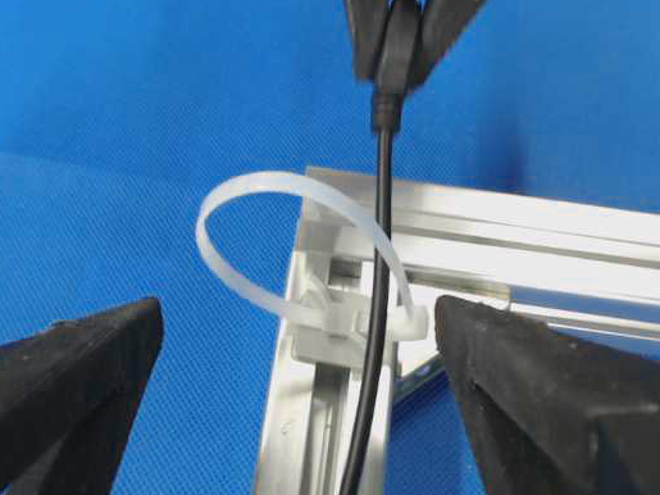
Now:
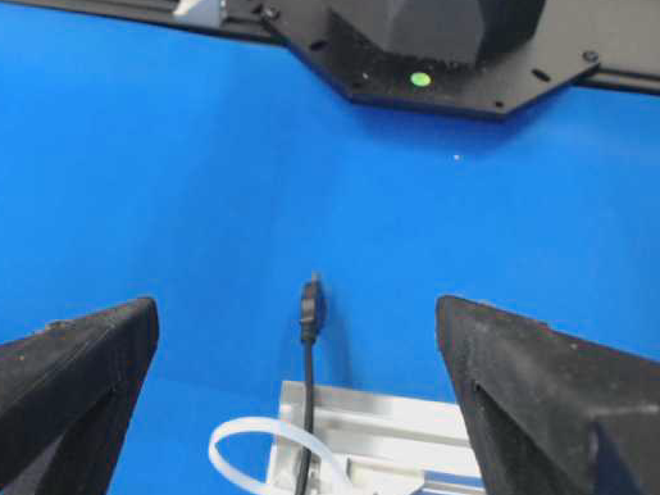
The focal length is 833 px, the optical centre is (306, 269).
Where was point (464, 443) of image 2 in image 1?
[568, 251]
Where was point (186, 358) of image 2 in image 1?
[176, 153]
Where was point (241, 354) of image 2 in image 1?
[251, 149]
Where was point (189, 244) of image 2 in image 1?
[182, 13]
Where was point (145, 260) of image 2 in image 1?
[123, 33]
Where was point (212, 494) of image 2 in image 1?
[210, 325]
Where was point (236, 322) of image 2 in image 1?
[244, 110]
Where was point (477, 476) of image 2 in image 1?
[588, 295]
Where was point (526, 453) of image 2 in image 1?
on the gripper
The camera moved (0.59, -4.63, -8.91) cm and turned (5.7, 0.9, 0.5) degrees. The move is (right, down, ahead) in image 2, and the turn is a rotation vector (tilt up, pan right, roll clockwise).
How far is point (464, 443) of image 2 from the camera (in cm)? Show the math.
Same point in image 1: (568, 251)
Lens distortion: small
With the camera's turn undone = (568, 251) rotated by (-5.7, -0.9, -0.5) degrees = (555, 332)
Parallax in y = 332 - 443 = -111 px
Pixels from centre = 332 - 269 = 63 px
Depth = (focal length * move down - pixels from centre * move ahead) / parallax = (833 * (-4.63) - 63 * (-8.91)) / (-111) = (-3856.79 - (-561.33)) / (-111) = -3295.46 / (-111) = 29.7 cm
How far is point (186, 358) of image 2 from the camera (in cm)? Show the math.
Same point in image 1: (176, 153)
Lens distortion: small
With the camera's turn undone = (176, 153) rotated by (-5.7, -0.9, -0.5) degrees = (163, 238)
Parallax in y = 238 - 358 = -120 px
Pixels from centre = 238 - 269 = -31 px
Depth = (focal length * move down - pixels from centre * move ahead) / parallax = (833 * (-4.63) - (-31) * (-8.91)) / (-120) = (-3856.79 - 276.21) / (-120) = -4133 / (-120) = 34.4 cm
